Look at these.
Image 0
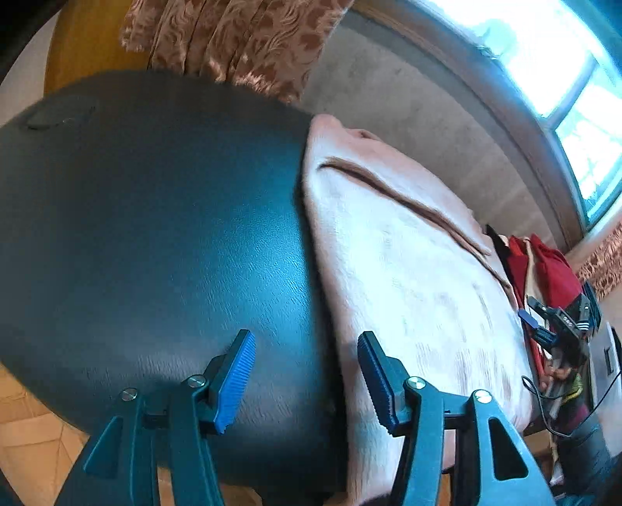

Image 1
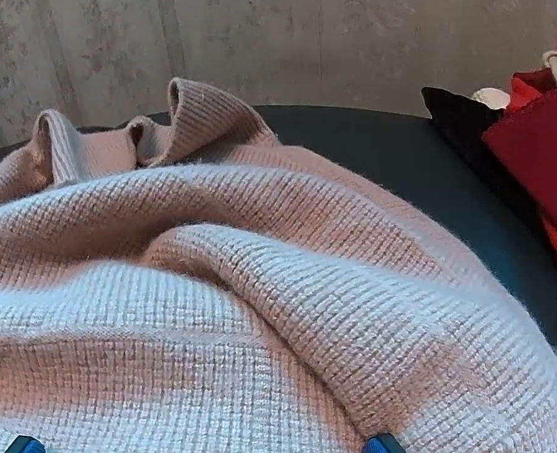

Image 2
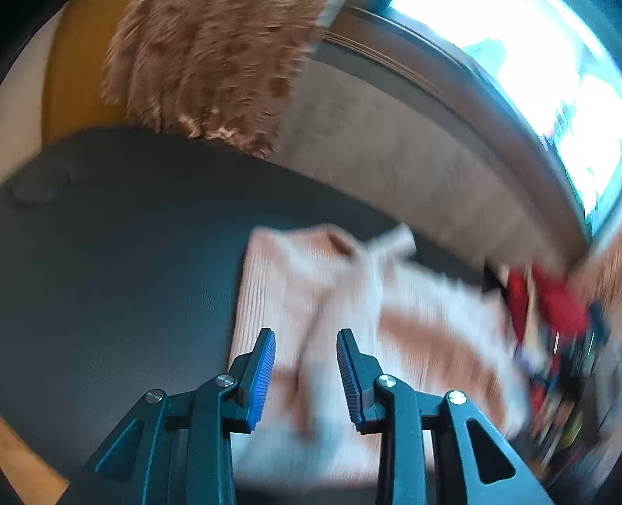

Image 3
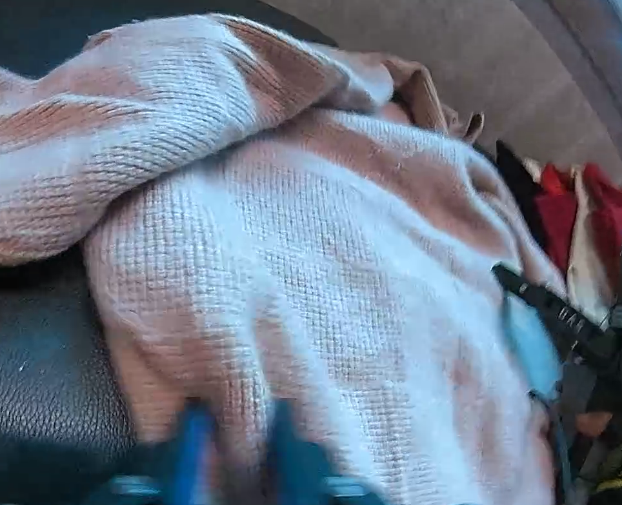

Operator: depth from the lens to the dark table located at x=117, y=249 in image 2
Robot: About 217 mm.
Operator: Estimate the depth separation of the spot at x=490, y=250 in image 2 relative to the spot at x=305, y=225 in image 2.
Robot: About 312 mm.
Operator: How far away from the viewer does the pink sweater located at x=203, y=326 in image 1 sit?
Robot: About 118 mm.
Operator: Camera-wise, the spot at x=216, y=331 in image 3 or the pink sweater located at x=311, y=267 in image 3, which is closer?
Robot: The spot at x=216, y=331 in image 3.
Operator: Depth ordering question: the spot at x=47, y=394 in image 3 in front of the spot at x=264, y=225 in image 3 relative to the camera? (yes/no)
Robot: Yes.
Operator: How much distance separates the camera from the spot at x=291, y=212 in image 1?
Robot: About 156 mm.
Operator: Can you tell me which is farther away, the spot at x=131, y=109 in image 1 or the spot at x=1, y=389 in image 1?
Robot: The spot at x=131, y=109 in image 1.
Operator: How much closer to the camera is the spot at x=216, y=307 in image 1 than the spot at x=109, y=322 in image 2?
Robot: 43 mm.
